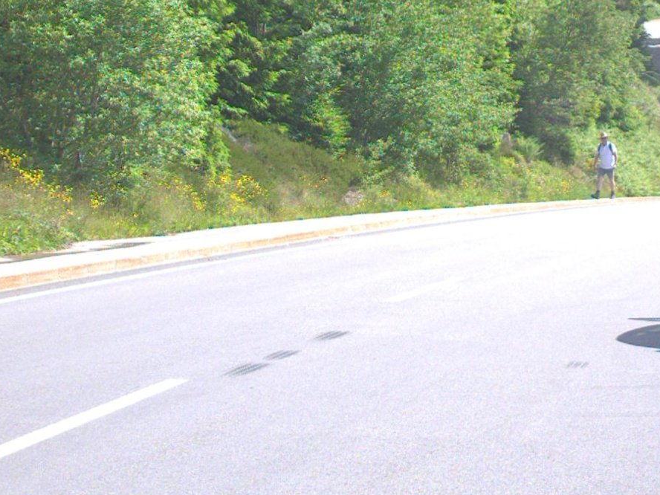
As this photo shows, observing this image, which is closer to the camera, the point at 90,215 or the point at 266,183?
the point at 90,215

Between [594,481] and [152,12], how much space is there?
2921 centimetres

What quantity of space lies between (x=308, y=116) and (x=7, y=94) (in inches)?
680

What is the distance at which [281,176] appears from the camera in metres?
49.7

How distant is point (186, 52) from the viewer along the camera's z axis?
3898cm

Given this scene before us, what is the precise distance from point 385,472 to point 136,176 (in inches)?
1148

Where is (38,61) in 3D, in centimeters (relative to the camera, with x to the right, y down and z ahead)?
(-439, -278, 3839)

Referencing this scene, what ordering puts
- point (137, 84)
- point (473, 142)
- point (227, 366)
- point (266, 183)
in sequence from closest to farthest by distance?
point (227, 366), point (137, 84), point (266, 183), point (473, 142)

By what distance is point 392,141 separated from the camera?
57.9m

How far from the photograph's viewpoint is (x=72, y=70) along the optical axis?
1500 inches

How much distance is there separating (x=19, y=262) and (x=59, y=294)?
147 inches

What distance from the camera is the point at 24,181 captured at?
113ft

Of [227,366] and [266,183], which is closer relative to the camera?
[227,366]

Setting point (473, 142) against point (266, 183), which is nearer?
point (266, 183)

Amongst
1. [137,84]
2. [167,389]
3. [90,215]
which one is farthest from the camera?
[137,84]

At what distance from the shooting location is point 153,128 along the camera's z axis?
39660 mm

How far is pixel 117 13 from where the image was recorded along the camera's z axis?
38347 mm

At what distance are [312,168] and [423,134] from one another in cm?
784

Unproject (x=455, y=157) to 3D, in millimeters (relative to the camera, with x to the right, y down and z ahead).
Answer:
(3119, -2196, 63104)

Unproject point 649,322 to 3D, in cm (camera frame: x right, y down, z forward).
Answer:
(265, 62, 2111)

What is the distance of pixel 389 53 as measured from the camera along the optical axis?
57153mm

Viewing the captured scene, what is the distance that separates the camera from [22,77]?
39865 millimetres

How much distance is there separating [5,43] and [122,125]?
227cm
